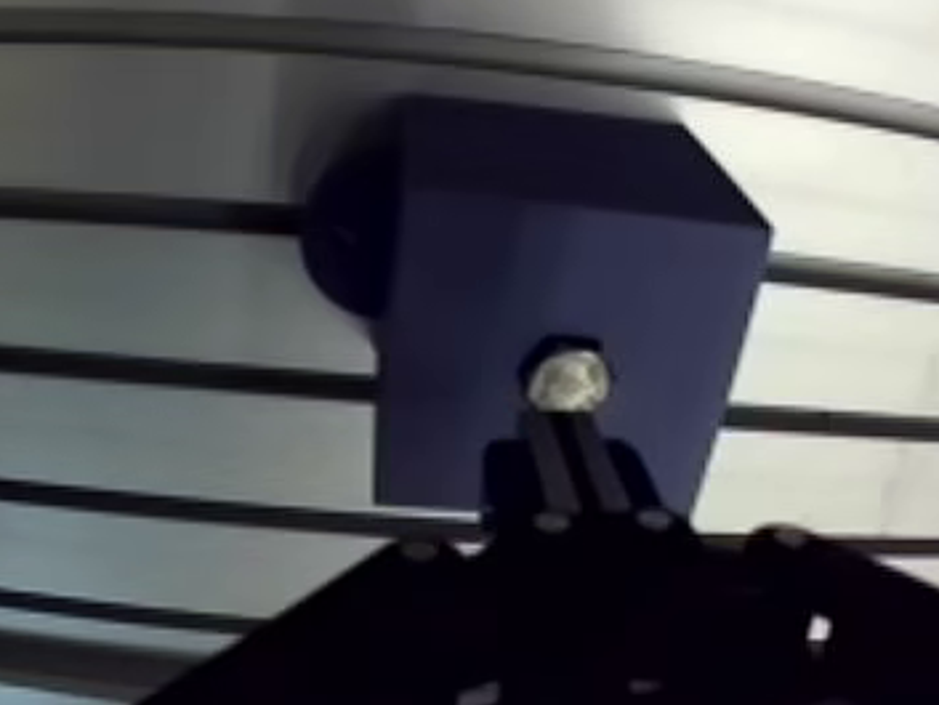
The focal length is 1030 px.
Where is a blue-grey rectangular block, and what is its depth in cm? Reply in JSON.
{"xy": [583, 230], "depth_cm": 19.4}
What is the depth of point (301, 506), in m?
0.32
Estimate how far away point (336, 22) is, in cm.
24.6
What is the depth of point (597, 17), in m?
0.24
